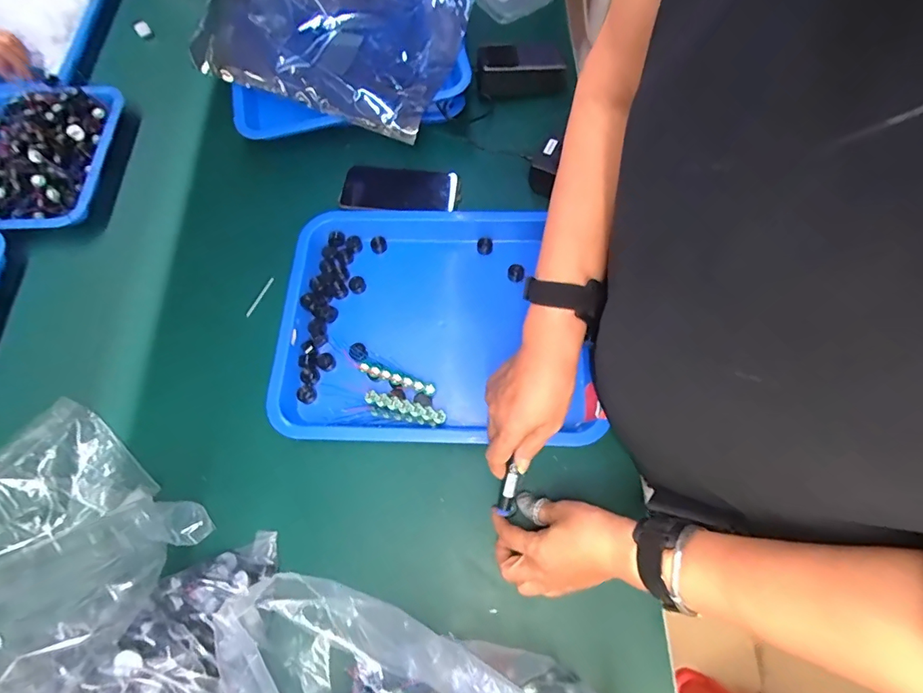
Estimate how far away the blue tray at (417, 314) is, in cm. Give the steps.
Edge pixels: (266, 407), (601, 407)
True size ~ 41.8 cm
Size in the image = 601 - 266 = 335 px
Focal length ~ 470 px
Depth = focal length * true size / size in the image = 470 * 41.8 / 335 = 58.6 cm
